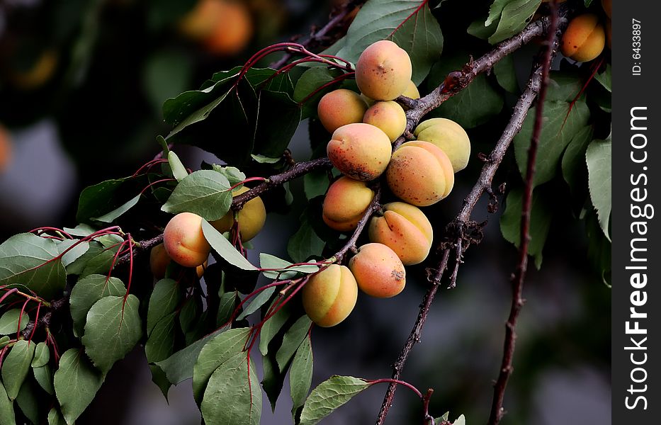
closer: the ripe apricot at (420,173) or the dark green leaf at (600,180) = The ripe apricot
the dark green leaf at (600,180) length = 2.9 inches
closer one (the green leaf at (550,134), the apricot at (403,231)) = The apricot
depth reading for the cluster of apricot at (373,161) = 24.7 inches
